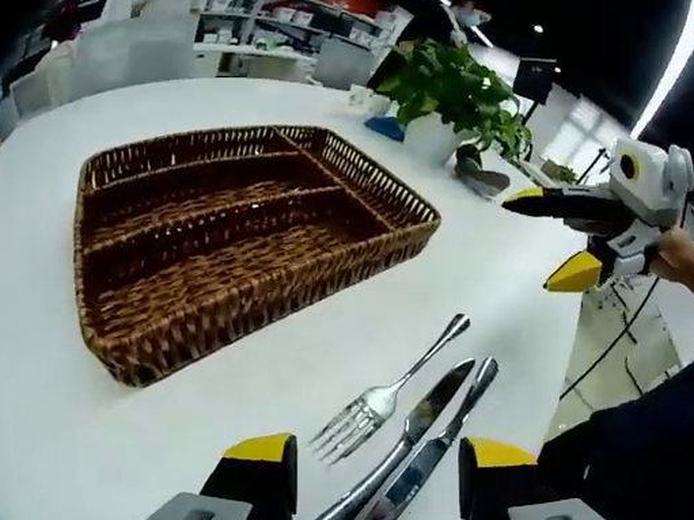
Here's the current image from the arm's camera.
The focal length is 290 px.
camera-to-fork at pixel 386,402 distance (cm) = 18.6
camera-to-knife at pixel 393,452 distance (cm) = 15.8
camera-to-empty brown wicker tray at pixel 243,226 distance (cm) = 23.5
camera-to-potted plant at pixel 454,83 distance (cm) = 51.0
camera-to-surface at 272,303 distance (cm) = 18.7
camera-to-surface at 245,304 distance (cm) = 16.5
